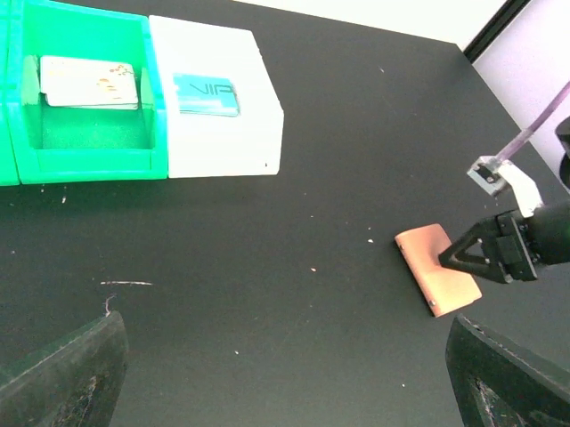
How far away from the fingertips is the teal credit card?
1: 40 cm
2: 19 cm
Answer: 1
